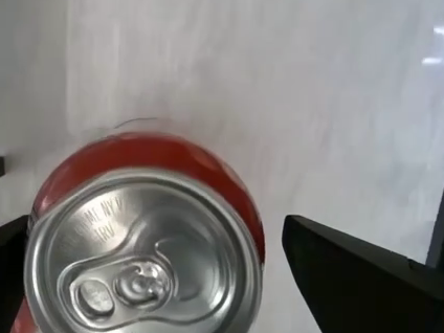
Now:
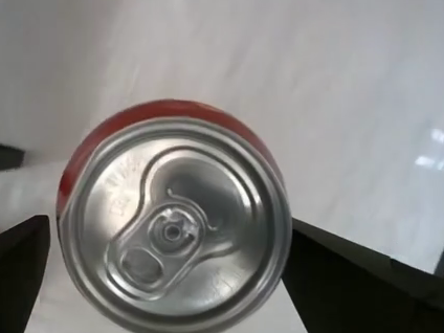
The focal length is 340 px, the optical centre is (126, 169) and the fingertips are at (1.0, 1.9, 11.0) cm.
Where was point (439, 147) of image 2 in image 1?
out of view
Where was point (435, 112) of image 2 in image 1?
[428, 7]
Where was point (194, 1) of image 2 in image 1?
out of view
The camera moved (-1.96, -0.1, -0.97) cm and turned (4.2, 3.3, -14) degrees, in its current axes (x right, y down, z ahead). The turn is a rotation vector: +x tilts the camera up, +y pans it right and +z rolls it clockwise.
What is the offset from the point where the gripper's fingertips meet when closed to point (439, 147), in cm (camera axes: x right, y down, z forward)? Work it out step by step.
In image 1: out of view, so can't triangulate
Depth ≈ 18.8 cm
Right of the camera ≈ 17.5 cm
Down from the camera ≈ -1.3 cm
From the fingertips = (right, down, depth) - fingertips = (17.5, -1.3, 18.8) - (1.0, 1.9, 11.0) = (16.5, -3.2, 7.8) cm
Would the fingertips close on that exact spot? no
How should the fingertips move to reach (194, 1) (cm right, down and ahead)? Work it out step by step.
In image 1: out of view, so can't triangulate
Depth ≈ 19.1 cm
Right of the camera = (x - centre x) × depth / focal length = (194 - 126) × 19.1 / 340 = 3.8 cm
Down from the camera = (y - centre y) × depth / focal length = (1 - 169) × 19.1 / 340 = -9.4 cm
From the fingertips = (right, down, depth) - fingertips = (3.8, -9.4, 19.1) - (1.0, 1.9, 11.0) = (2.8, -11.3, 8.1) cm
Would the fingertips close on that exact spot? no
